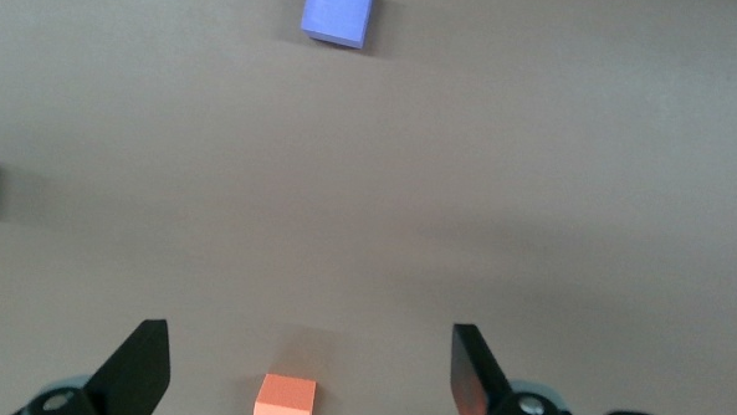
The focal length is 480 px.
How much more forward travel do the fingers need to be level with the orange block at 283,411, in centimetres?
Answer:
32.1 cm
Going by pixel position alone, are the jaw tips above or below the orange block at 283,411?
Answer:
Above
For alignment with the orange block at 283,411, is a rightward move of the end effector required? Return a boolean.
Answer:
False
